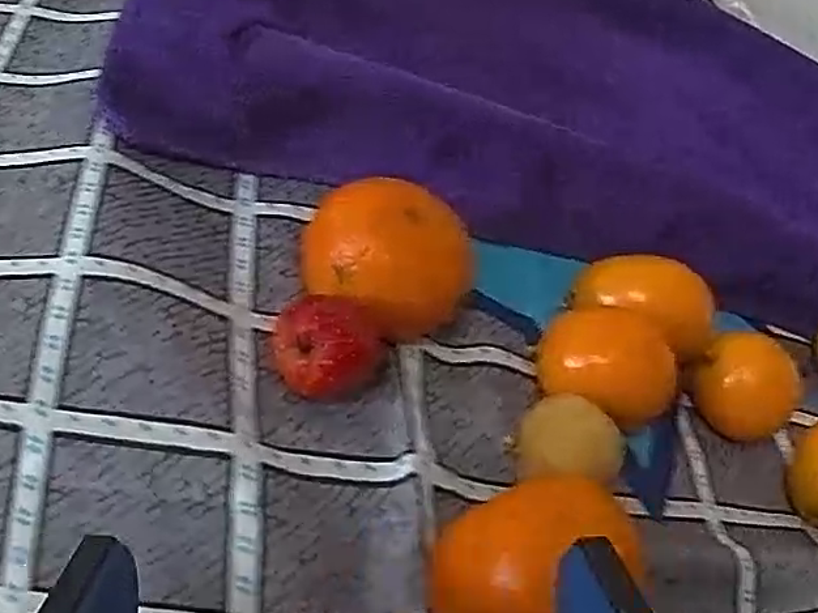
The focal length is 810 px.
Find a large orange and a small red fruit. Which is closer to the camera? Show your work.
Large orange: pixel (495, 560), depth ≈ 13.3 cm
Small red fruit: pixel (329, 348), depth ≈ 17.0 cm
Depths: 13.3 < 17.0
Closer to the camera: large orange
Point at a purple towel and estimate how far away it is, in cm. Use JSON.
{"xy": [365, 24], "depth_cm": 29.1}
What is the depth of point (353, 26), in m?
0.286
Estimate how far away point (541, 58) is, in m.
0.323
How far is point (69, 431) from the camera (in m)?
0.153
